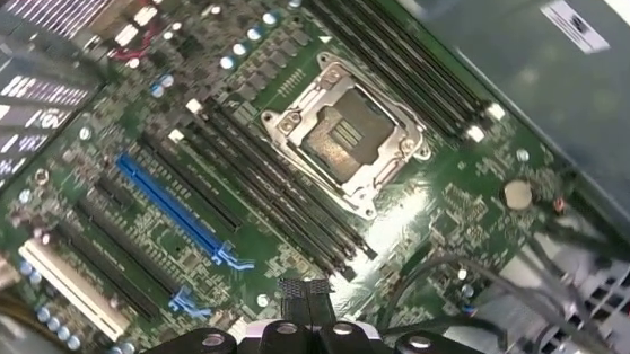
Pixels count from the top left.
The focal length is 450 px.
Query: the spot where the motherboard at (279, 130) is: what camera-relative move (left/right, up/down, forward/back) gets the processor socket at (344, 133) there? Measure in centimeters.
Result: left 4.5 cm / up 0.2 cm / back 0.3 cm
Query: Considering the gripper fingers open to 50 cm, is the motherboard at (279, 130) narrow enough to fit between them? Yes or no?
Result: yes
